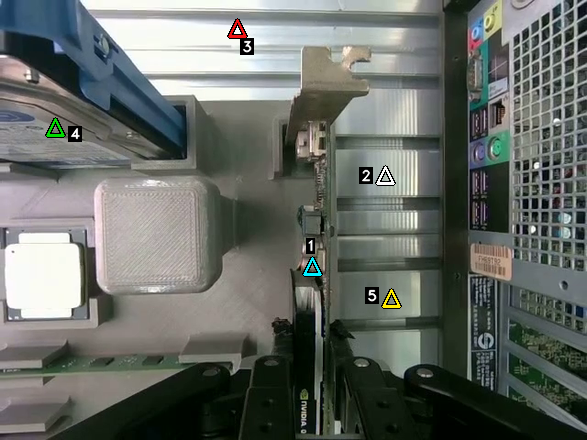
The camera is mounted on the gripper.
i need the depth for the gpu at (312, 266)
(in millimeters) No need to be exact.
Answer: 154 millimeters
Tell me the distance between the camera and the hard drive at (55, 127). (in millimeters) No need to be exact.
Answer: 123 millimeters
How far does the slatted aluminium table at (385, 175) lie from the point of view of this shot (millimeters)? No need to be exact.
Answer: 237 millimeters
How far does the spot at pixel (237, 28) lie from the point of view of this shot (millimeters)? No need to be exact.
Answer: 230 millimeters
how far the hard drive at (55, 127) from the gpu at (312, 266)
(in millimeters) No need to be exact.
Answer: 108 millimeters
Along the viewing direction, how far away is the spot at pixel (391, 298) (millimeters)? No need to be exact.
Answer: 240 millimeters
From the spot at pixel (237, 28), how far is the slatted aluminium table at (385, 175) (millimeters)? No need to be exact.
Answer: 135 millimeters
